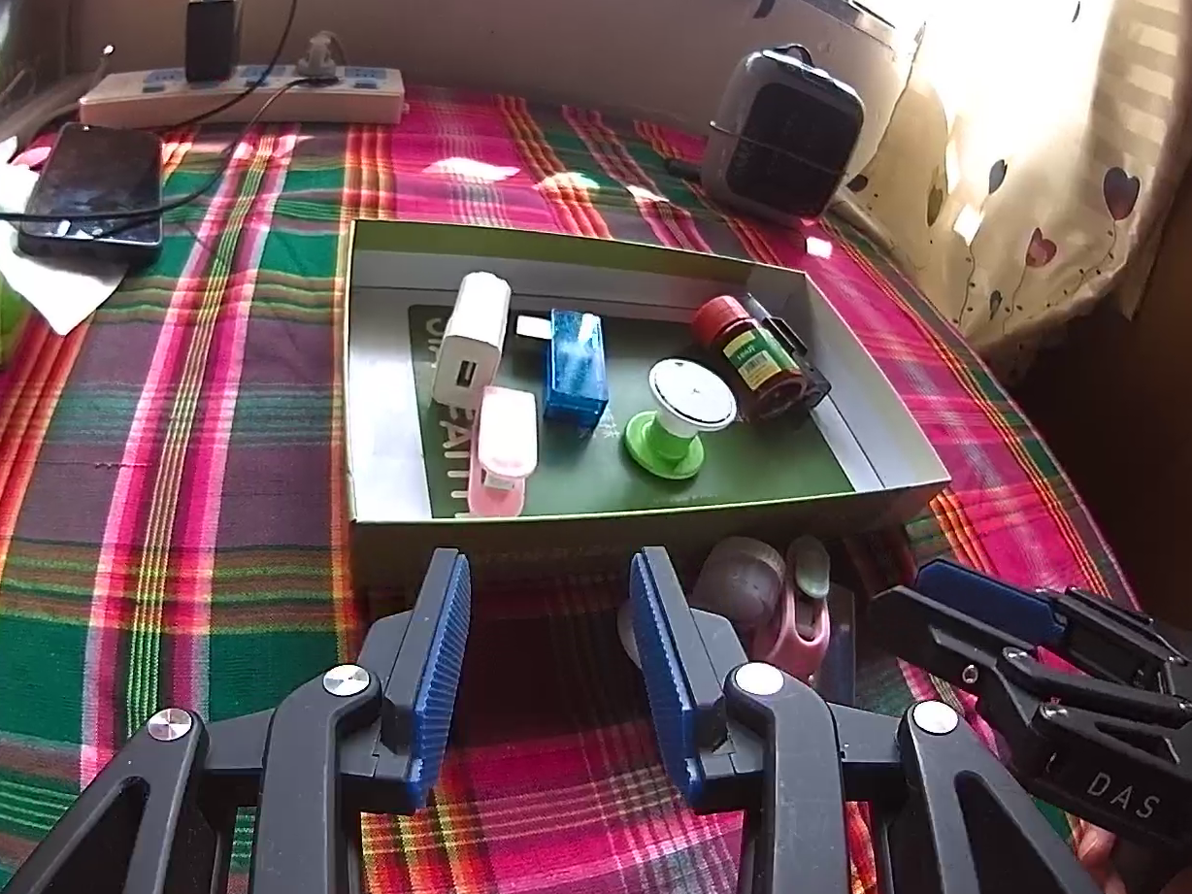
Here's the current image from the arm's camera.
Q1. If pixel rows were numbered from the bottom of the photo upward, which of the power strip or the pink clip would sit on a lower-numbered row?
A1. The pink clip

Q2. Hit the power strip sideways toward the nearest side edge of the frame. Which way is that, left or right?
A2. Left

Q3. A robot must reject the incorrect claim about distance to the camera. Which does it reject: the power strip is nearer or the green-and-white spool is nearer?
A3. The power strip is nearer

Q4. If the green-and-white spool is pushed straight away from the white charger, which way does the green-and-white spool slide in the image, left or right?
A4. Right

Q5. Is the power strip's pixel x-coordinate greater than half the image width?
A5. No

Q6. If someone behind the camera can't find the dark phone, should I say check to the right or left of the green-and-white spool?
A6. Left

